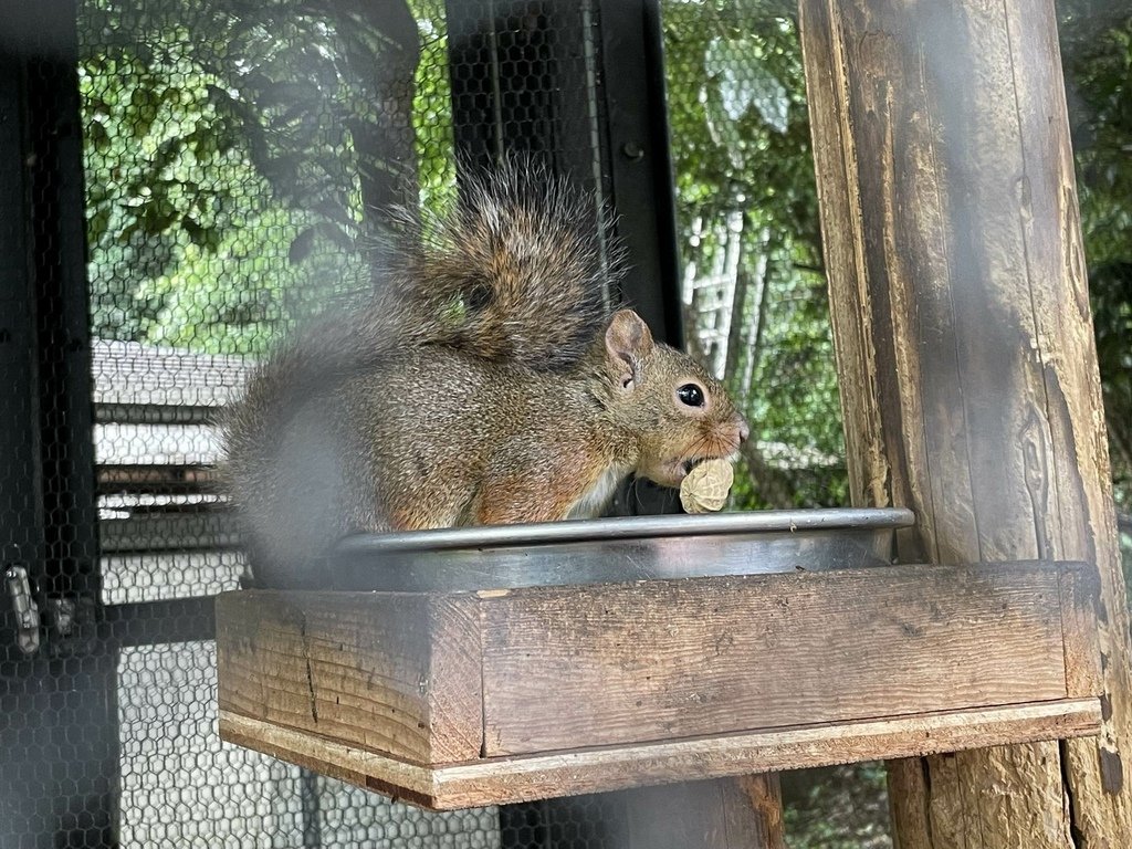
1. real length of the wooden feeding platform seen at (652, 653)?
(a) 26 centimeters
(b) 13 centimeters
(a)
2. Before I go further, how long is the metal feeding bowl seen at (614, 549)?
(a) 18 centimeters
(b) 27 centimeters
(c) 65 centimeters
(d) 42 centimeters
(a)
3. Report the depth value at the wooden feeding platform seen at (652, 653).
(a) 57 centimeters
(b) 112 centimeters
(a)
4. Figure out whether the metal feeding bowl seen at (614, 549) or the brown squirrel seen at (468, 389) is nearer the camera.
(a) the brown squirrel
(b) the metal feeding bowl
(b)
